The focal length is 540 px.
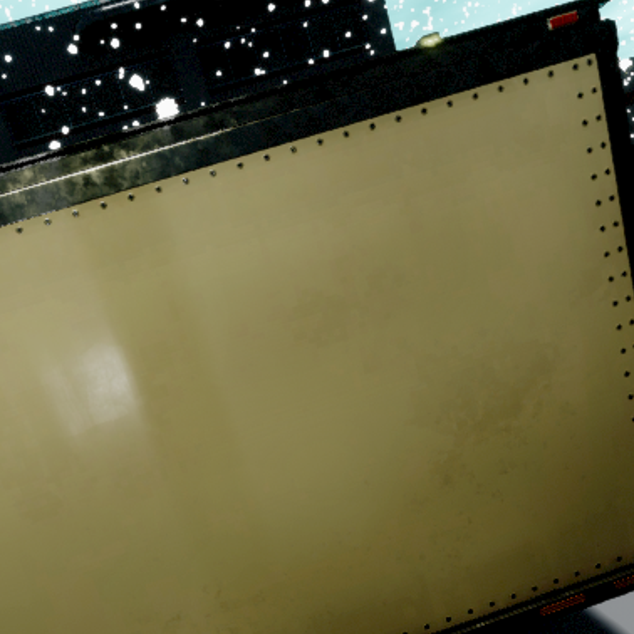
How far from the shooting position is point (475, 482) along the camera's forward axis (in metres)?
2.68

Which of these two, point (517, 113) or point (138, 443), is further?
point (517, 113)

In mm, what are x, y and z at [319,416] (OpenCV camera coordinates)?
(6, 474, 2488)

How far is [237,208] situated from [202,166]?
22 cm

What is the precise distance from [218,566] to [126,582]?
17.3 inches

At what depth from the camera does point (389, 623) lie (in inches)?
103

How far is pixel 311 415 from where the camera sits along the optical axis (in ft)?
8.12

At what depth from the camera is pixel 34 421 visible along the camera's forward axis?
7.19ft

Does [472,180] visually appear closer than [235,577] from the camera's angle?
No

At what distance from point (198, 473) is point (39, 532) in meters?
0.77

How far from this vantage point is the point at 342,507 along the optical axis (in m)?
2.53

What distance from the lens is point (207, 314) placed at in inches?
92.7

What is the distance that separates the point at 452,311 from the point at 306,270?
72 centimetres

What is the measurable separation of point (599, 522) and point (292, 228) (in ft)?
7.13

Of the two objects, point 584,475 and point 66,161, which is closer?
point 66,161

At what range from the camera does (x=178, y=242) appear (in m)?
2.32

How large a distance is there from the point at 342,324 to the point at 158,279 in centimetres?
85

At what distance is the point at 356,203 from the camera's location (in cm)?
249

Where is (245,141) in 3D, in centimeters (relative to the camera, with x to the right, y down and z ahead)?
(-31, -73, 236)

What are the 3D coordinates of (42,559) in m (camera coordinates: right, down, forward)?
(-1.25, 1.11, 2.21)

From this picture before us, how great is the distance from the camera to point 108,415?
2.26 meters
